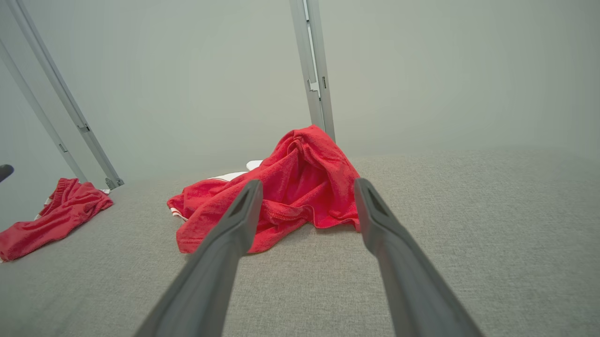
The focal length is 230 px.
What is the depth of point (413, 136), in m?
0.733
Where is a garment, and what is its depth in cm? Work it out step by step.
Pixel: (290, 196)
Endpoints: (174, 214), (358, 173)
Apparent size = √((358 - 174)² + (214 - 173)²) = 189 px
True size ≈ 26.3 cm
Depth = focal length · true size / apparent size = 230 · 26.3 / 189 = 32.0 cm
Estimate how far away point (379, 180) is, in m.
0.374
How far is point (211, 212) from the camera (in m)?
0.283
